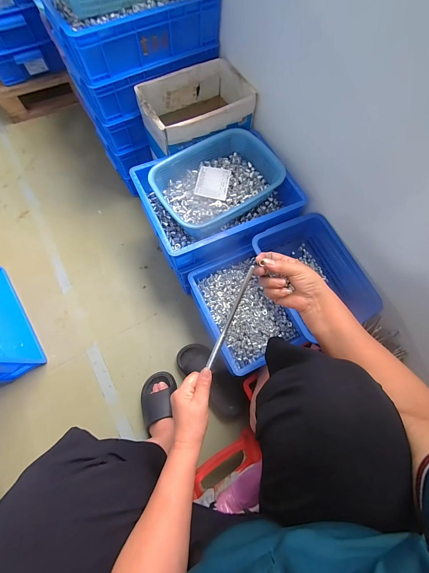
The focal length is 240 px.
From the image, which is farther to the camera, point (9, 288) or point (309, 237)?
point (9, 288)

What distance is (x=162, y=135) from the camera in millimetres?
659

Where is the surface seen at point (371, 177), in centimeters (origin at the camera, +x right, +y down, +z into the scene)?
(34.9, -24.1, 54.2)

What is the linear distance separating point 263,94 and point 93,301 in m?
0.833

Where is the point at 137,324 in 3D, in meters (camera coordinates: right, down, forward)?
(-0.264, 0.129, 0.834)

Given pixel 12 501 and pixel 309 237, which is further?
pixel 309 237

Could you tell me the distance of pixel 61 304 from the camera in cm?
84.9

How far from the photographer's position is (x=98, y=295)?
2.860 ft

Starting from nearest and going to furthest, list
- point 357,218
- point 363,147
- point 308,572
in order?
1. point 308,572
2. point 363,147
3. point 357,218

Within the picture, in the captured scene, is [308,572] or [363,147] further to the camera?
[363,147]

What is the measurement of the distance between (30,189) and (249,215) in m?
0.925

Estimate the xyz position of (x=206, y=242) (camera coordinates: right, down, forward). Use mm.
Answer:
(-21, -113, 622)

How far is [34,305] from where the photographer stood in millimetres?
846

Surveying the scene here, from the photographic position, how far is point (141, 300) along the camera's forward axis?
0.866m

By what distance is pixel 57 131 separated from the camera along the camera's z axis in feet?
3.741

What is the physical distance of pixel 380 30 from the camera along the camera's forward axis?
414mm

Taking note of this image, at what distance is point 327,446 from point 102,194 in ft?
3.667

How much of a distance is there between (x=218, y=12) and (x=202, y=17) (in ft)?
0.165

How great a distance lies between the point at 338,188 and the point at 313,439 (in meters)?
0.581

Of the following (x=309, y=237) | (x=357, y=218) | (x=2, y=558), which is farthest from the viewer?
(x=309, y=237)

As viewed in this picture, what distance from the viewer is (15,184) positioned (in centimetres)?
99.9

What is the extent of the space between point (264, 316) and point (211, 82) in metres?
0.760

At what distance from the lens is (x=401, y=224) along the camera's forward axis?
20.80 inches
